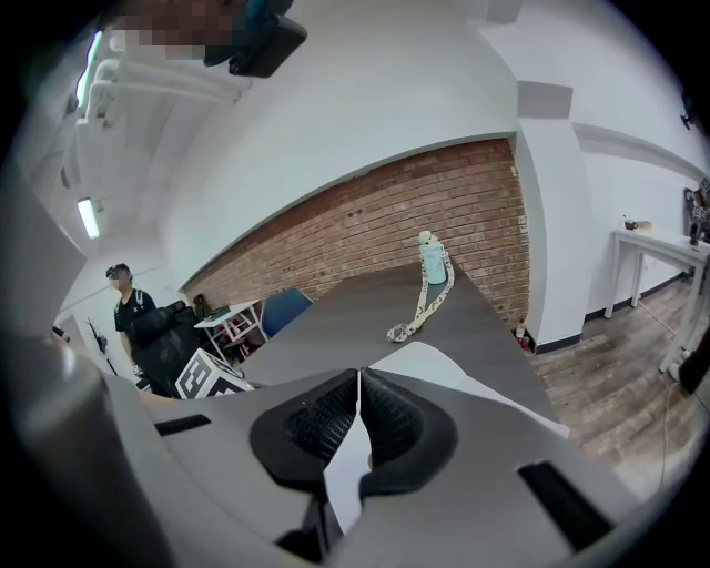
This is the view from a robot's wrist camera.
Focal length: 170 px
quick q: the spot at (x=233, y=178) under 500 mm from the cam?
No.
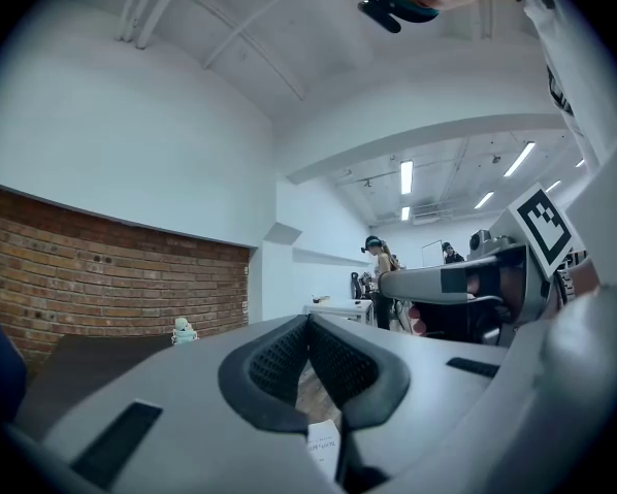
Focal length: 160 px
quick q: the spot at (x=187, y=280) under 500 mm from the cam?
No.
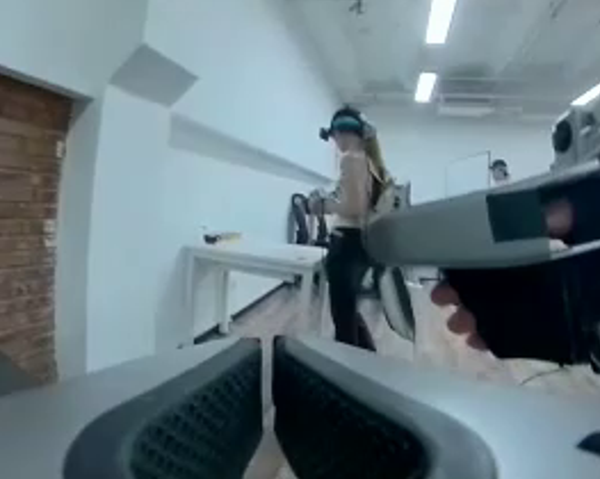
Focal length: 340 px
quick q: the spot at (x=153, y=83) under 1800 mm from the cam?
Yes.
